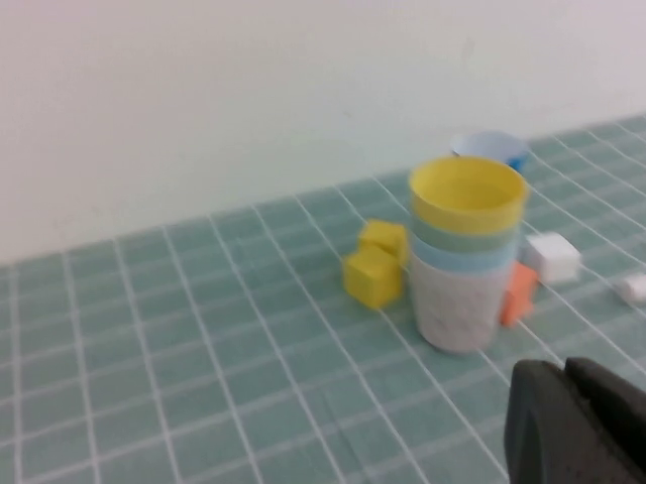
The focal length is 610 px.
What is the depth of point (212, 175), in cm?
64.2
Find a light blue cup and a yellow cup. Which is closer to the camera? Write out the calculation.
Light blue cup: pixel (467, 262), depth ≈ 40.6 cm
Yellow cup: pixel (471, 196), depth ≈ 45.2 cm
Compare the depths: 40.6 < 45.2
Closer: light blue cup
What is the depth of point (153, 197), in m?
0.630
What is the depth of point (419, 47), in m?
0.658
